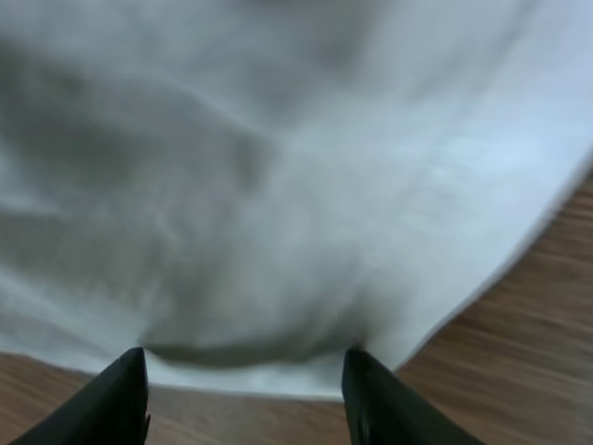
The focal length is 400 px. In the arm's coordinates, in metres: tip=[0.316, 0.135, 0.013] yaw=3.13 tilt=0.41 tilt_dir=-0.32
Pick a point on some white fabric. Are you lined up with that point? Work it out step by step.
White fabric: at (229, 183)
Spot straight below the gripper: (286, 318)
Gap right in the picture: about -0.017 m
Gap up in the picture: about 0.039 m
Picture right, in the arm's axes = (cos(yaw), sin(yaw)) = (cos(3.13), sin(3.13)) = (-1.000, 0.012)
Picture up, in the arm's axes = (-sin(yaw), cos(yaw)) = (-0.012, -1.000)
Move = gap right * picture right + gap up * picture up = -0.017 * (-1.000, 0.012) + 0.039 * (-0.012, -1.000) = (0.017, -0.039) m
Goal = tip + move = (0.316, 0.135) + (0.017, -0.039) = (0.333, 0.096) m
Length of the move = sqrt(0.017^2 + (-0.039)^2) = 0.043 m
Lined up (within 0.02 m)? 0.043 >= 0.02, so no
